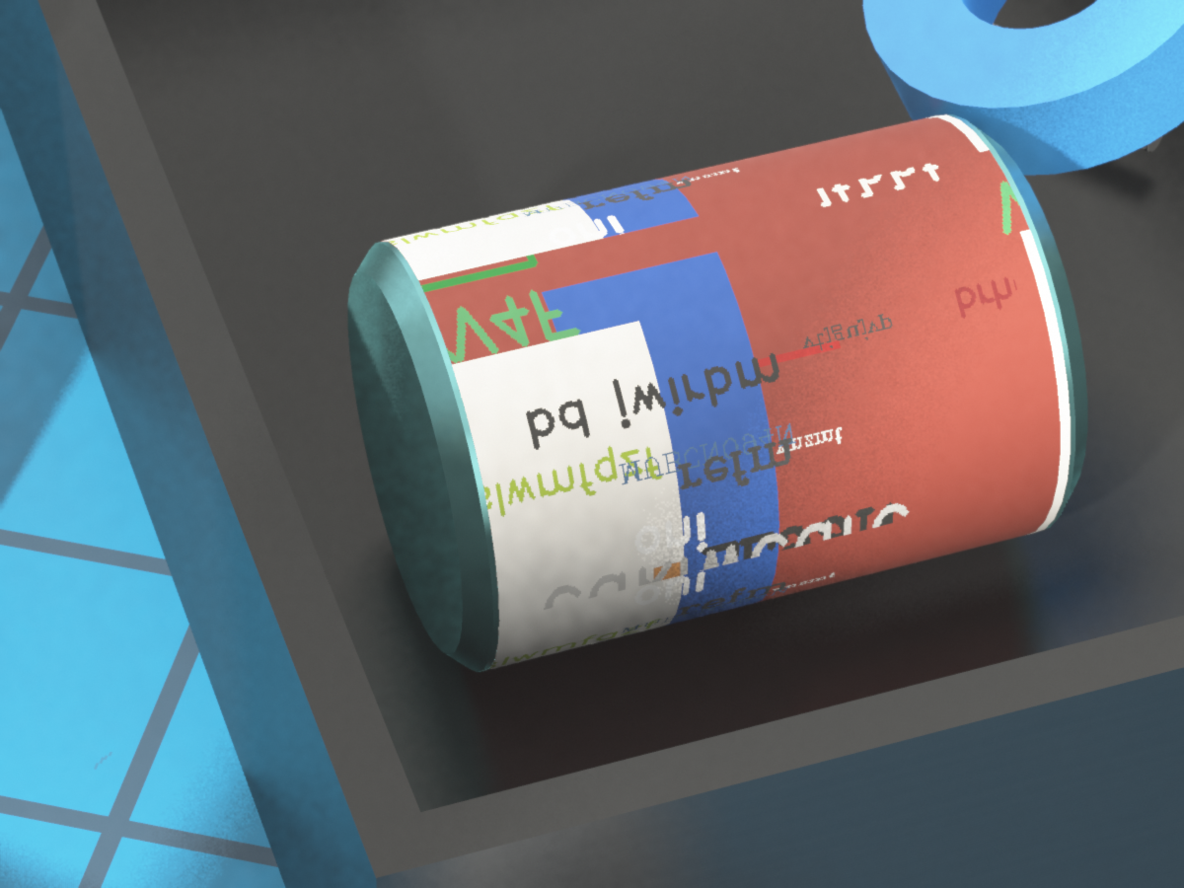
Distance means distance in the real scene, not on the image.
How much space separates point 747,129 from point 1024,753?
0.733 ft

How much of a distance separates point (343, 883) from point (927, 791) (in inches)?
3.48

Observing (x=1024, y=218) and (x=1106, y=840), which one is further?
(x=1024, y=218)

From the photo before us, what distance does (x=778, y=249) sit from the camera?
0.70 m

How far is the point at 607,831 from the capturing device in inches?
24.27

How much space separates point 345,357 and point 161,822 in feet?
0.37

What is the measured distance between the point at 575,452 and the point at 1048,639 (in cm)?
10.2

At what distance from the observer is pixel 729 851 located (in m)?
0.63

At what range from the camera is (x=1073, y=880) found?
66.3 cm

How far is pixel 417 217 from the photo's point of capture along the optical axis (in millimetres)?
811

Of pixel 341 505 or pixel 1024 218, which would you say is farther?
pixel 341 505

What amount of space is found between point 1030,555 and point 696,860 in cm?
14.2

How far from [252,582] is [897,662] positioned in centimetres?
13.0

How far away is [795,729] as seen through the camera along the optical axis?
2.054 feet

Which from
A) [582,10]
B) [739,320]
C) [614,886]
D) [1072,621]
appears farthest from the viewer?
[582,10]

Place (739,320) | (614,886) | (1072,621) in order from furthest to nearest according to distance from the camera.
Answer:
(1072,621) > (739,320) > (614,886)

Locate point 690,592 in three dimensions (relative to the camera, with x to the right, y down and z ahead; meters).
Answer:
(0.016, 0.025, 0.704)

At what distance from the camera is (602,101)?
2.740ft

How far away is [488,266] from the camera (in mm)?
693

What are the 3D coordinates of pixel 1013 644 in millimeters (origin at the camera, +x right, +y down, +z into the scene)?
(73, 35, 734)

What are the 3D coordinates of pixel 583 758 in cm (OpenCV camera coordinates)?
(-0.1, 5.3, 71.6)

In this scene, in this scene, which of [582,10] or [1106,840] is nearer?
[1106,840]

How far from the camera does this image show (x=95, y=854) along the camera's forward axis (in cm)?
70.6
